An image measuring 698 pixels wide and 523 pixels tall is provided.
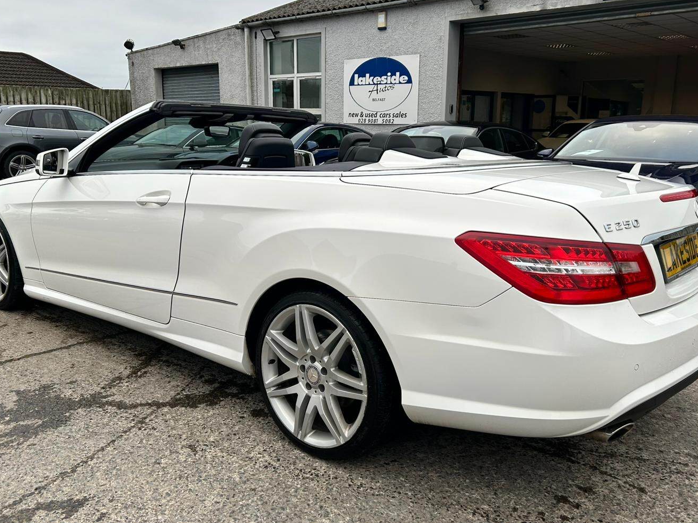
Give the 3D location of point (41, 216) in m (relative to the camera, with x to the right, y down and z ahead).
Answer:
(-1.82, -0.27, 3.71)

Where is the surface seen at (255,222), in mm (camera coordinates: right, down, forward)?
(-378, -161, 2564)

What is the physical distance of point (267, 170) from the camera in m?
2.75

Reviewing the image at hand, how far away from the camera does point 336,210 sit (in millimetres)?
2336

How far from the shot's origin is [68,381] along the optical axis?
127 inches

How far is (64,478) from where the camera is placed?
2358 millimetres

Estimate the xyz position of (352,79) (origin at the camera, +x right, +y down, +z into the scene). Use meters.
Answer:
(0.08, -4.18, 14.43)

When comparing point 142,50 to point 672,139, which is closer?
point 672,139

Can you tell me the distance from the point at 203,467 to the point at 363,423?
0.66 m

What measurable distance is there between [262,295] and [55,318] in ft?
7.63

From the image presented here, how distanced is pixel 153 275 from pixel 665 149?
5197 mm

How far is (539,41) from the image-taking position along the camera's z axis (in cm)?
1643

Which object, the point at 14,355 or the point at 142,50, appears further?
the point at 142,50

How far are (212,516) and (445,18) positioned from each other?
12058 mm

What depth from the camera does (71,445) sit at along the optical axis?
259 cm

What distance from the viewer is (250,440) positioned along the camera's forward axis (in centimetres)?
268

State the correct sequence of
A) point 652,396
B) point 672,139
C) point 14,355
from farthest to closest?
point 672,139 → point 14,355 → point 652,396

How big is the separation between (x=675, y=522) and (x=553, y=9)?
10.8 meters

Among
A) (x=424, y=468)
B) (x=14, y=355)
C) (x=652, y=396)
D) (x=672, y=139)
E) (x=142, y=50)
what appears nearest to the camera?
(x=652, y=396)

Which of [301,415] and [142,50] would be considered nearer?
[301,415]

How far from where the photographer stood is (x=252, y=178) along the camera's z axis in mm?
2670

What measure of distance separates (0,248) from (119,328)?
1000 mm

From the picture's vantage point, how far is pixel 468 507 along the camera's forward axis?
7.36 feet
